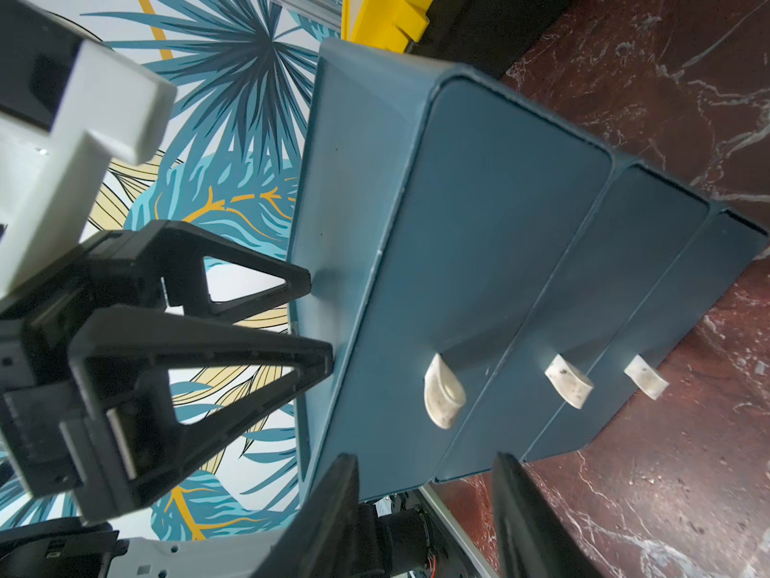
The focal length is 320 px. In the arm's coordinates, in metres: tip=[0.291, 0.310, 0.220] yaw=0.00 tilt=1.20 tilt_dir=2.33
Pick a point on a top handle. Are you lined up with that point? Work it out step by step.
Top handle: pixel (444, 393)
Going straight down, the gripper lands at: (728, 429)
Offset right in the picture ≈ -0.016 m
Offset up in the picture ≈ 0.019 m
Picture right, in the arm's axes = (cos(yaw), sin(yaw)) = (cos(0.00), sin(0.00)) = (1.000, 0.000)
Picture up, in the arm's axes = (-sin(yaw), cos(yaw)) = (0.000, 1.000)
Move = offset right × picture right + offset up × picture up = -0.016 × (1.000, 0.000) + 0.019 × (0.000, 1.000) = (-0.016, 0.019) m
Goal = tip + move = (0.291, 0.310) + (-0.016, 0.019) = (0.275, 0.329) m
Distance to move = √((-0.016)² + 0.019²) = 0.025 m
Lined up (within 0.02 m)? 0.025 ≥ 0.02, so no
